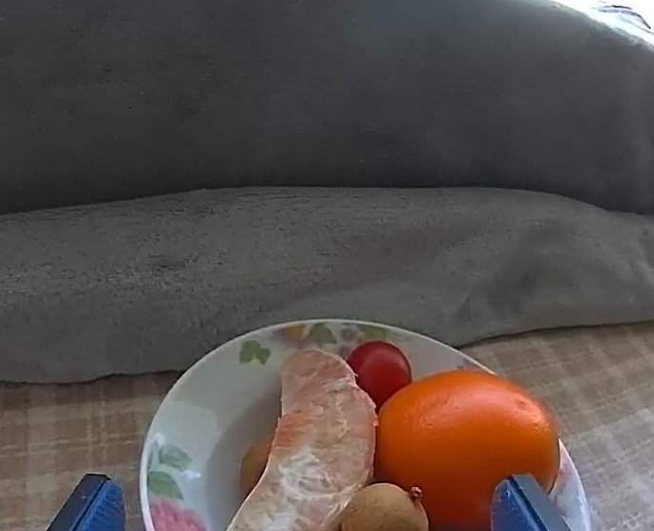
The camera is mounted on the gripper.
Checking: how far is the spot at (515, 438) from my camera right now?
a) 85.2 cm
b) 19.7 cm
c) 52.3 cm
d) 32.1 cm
b) 19.7 cm
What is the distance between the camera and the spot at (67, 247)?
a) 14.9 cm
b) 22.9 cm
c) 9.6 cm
b) 22.9 cm
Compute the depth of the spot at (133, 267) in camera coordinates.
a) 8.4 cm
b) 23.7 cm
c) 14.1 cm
b) 23.7 cm
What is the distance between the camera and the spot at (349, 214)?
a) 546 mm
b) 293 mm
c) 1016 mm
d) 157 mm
b) 293 mm
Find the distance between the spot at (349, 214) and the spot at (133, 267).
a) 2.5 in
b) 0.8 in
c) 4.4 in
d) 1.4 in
c) 4.4 in
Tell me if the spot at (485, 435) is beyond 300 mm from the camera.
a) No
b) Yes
a) No
